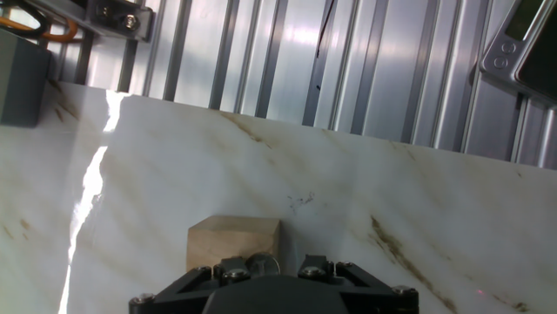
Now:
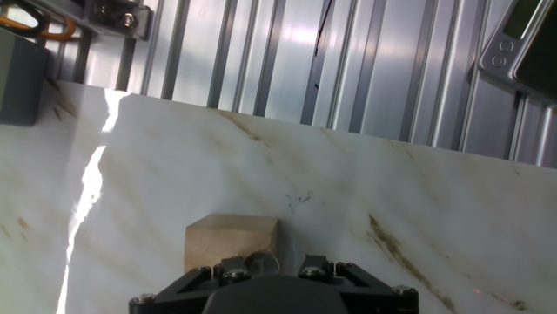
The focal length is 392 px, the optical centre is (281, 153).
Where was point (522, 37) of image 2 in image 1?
[524, 39]
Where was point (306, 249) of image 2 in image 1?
[308, 249]
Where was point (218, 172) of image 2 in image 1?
[219, 173]
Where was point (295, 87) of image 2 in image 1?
[297, 88]
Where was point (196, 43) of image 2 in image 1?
[198, 44]
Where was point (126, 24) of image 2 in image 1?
[128, 26]
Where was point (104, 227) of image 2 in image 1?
[105, 228]
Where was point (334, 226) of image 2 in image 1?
[336, 227]
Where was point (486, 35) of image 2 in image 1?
[488, 36]
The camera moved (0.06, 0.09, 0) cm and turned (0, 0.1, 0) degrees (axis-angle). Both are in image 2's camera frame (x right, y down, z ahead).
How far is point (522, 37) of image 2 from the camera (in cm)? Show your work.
Same point in image 1: (524, 39)
Lens distortion: small
Corrected for the turn = (524, 39) rotated by (0, -0.1, 0) degrees = (523, 39)
Parallax in y = 39 - 37 = 2 px, too small to triangulate
Depth by eye ≈ 29.5 cm
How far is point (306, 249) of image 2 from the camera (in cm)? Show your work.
Same point in image 1: (308, 249)
Lens distortion: small
Corrected for the turn = (308, 249) rotated by (0, -0.1, 0) degrees = (307, 249)
Parallax in x = 307 - 306 = 1 px, too small to triangulate
Depth by eye ≈ 31.9 cm
